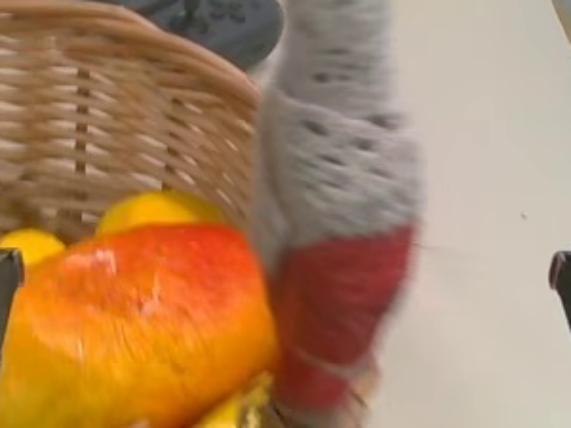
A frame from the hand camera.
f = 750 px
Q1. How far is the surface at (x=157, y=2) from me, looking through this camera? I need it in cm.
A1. 43.4 cm.

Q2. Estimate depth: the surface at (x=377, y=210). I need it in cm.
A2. 10.1 cm.

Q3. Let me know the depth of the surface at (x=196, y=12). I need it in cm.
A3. 41.8 cm.

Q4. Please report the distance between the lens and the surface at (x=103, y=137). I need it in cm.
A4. 26.8 cm.

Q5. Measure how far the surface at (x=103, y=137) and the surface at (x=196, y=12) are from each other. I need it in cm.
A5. 17.4 cm.

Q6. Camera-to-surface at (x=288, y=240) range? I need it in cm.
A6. 10.6 cm.

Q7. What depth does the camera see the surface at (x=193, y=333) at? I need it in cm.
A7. 18.0 cm.

